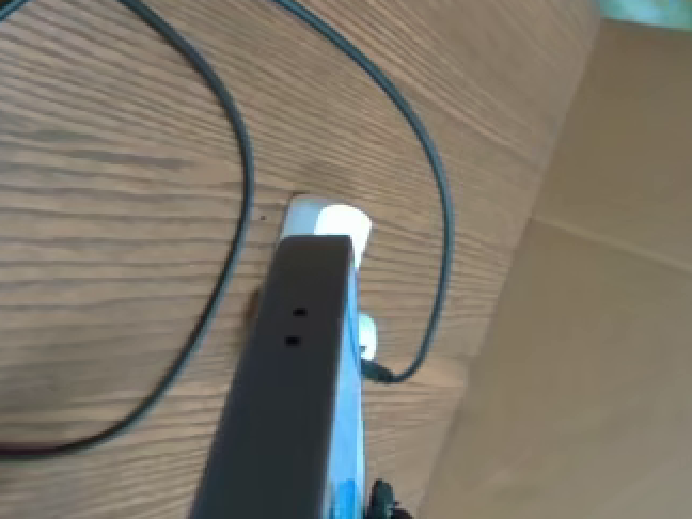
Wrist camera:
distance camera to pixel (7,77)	24.5 centimetres
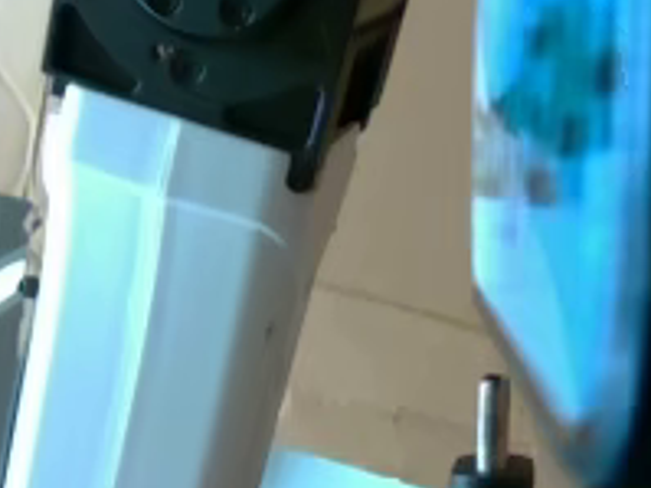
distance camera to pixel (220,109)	22.0 centimetres
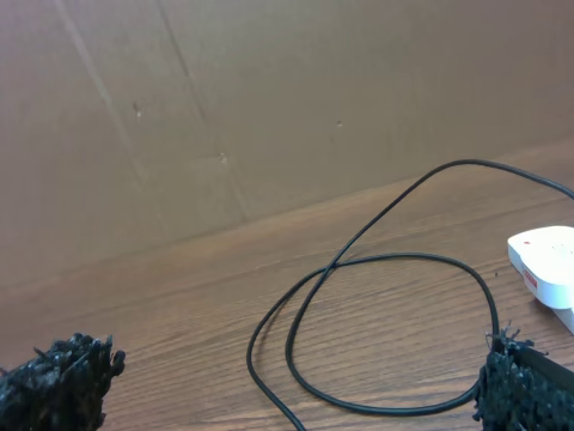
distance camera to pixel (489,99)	55.3 centimetres
